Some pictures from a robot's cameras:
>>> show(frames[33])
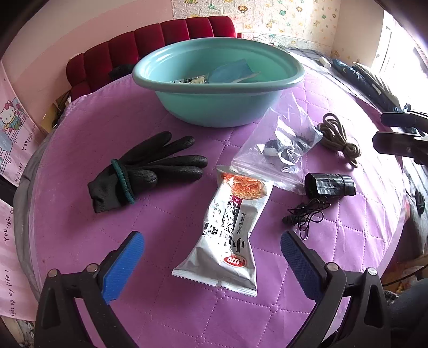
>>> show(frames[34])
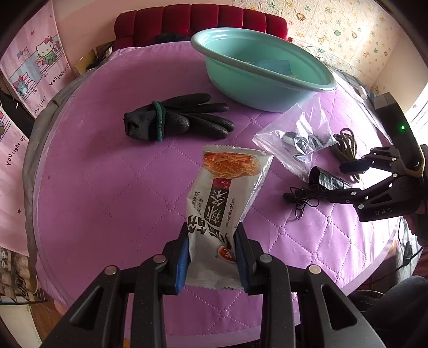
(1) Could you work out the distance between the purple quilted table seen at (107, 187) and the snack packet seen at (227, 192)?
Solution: 15.5 cm
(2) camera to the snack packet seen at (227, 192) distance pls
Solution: 12.3 cm
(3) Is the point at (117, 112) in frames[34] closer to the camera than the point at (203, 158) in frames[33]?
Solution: no
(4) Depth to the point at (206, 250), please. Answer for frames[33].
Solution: 12.3 cm
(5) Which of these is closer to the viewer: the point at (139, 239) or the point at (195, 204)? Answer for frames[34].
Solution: the point at (195, 204)
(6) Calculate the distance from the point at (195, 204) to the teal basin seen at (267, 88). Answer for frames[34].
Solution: 18.2 cm
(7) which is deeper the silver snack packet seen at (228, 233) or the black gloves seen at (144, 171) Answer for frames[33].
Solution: the black gloves
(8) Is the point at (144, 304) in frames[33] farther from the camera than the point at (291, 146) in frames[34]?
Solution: no
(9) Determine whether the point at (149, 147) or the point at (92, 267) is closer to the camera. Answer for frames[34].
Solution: the point at (92, 267)
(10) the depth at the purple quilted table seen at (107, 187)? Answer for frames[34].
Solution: 18.0 cm
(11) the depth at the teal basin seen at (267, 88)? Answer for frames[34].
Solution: 18.6 cm
